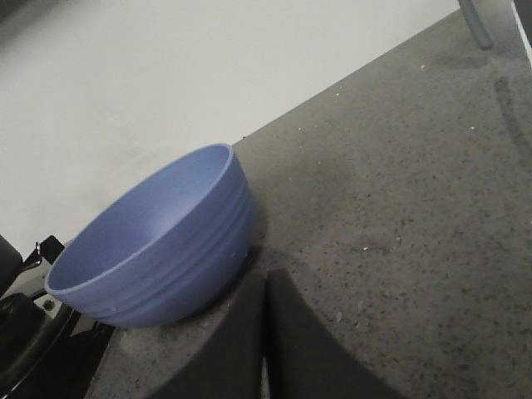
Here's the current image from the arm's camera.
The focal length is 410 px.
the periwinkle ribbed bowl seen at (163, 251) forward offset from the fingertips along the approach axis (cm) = 8.8
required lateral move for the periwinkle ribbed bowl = left
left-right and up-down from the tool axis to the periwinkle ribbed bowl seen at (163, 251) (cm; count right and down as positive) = -5.4, 3.2
